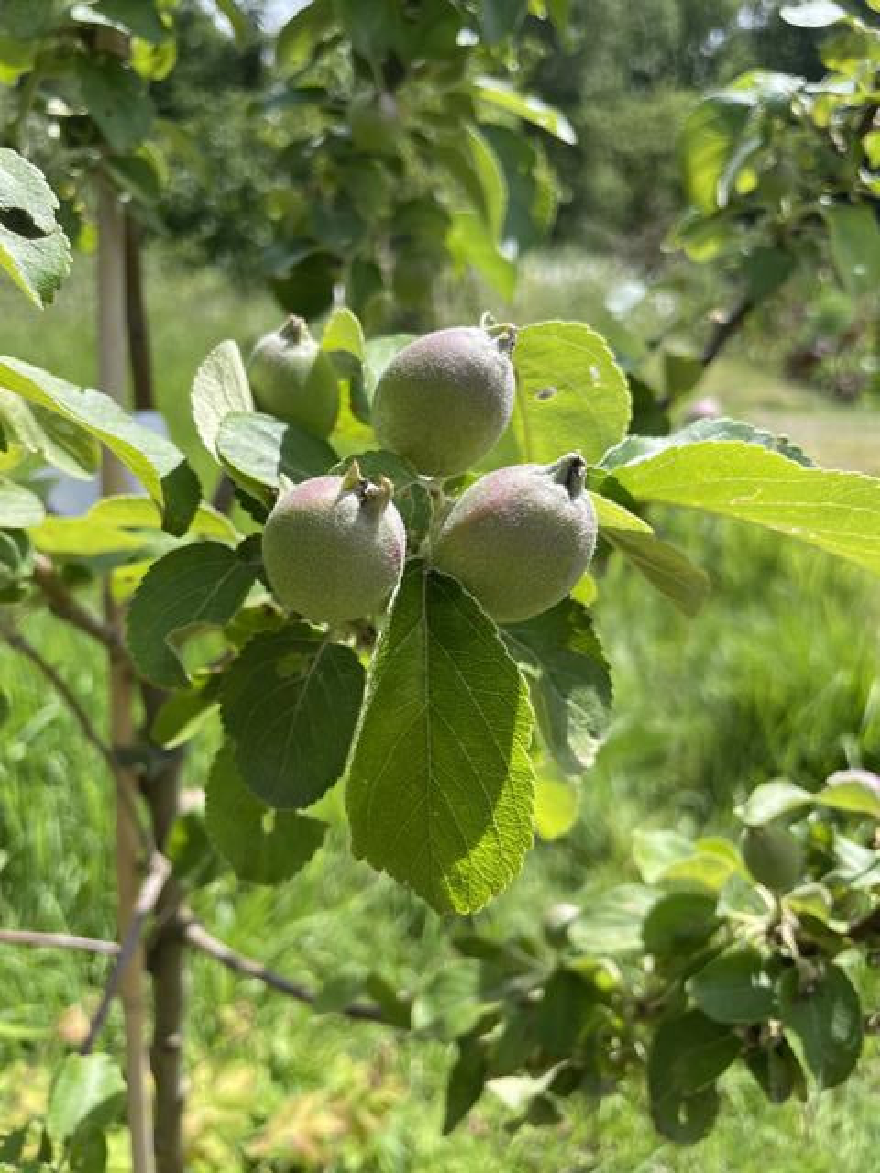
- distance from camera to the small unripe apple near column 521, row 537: 14in
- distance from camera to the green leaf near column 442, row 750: 15in
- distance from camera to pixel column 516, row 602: 15in
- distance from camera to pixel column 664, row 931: 20in
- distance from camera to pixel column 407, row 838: 15in
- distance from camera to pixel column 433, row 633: 15in
